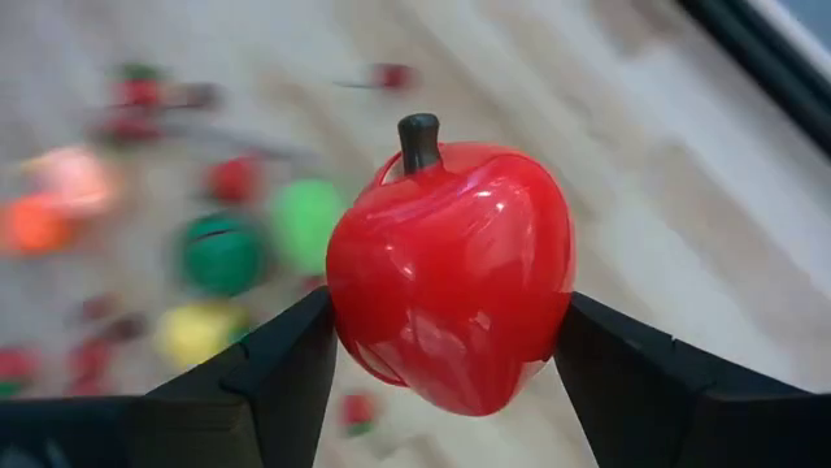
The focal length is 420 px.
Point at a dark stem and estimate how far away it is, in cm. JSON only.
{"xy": [418, 137], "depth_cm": 9.0}
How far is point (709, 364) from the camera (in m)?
0.066
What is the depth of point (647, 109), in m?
0.279
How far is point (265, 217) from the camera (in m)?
0.337
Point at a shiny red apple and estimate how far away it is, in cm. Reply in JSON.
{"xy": [452, 272], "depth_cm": 8.1}
